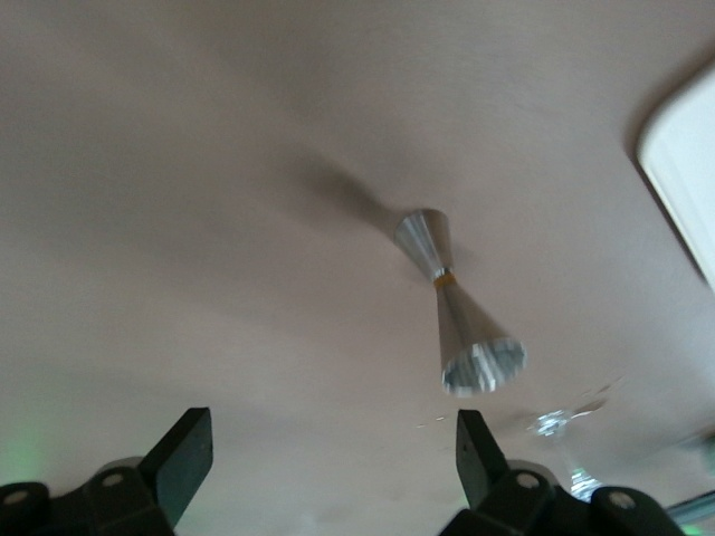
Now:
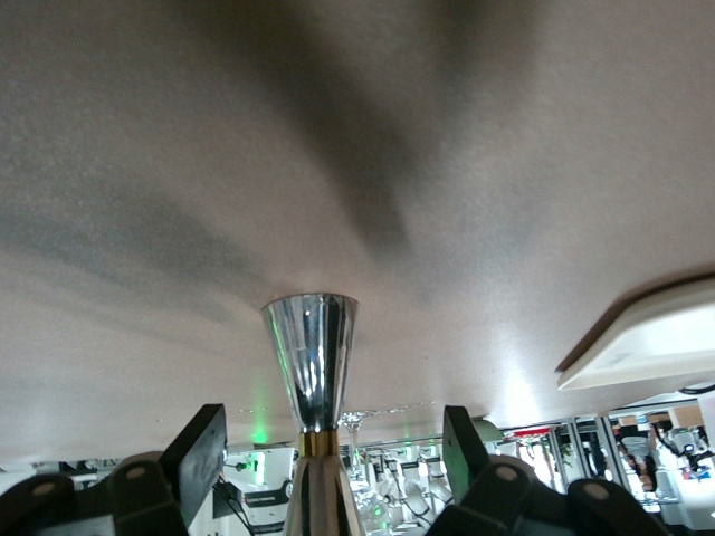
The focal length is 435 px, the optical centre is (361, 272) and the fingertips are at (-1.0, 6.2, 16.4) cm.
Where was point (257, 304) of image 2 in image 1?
[390, 234]
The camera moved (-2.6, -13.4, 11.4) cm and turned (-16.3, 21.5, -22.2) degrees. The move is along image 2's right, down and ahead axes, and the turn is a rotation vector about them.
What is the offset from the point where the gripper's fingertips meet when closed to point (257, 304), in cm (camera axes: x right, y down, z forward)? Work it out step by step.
Match in image 1: (390, 234)
Lens distortion: small
Corrected for the turn = (390, 234) rotated by (16.3, -21.5, 22.2) degrees = (262, 82)
Parallax in y = 82 - 304 = -222 px
Pixels from centre = 82 - 272 = -190 px
Depth = (focal length * move down - pixels from centre * move ahead) / parallax = (435 * (-13.4) - (-190) * 11.4) / (-222) = (-5829 - (-2166)) / (-222) = -3663 / (-222) = 16.5 cm
Right of the camera = (x - centre x) * depth / focal length = (257 - 361) * 16.5 / 435 = -3.9 cm
Down from the camera = (y - centre y) * depth / focal length = (304 - 272) * 16.5 / 435 = 1.2 cm
From the fingertips = (right, down, depth) - fingertips = (-3.9, 1.2, 16.5) - (-1.0, 6.2, 16.4) = (-2.9, -5.0, 0.1) cm
If I closed now, would that point be between the fingertips? no
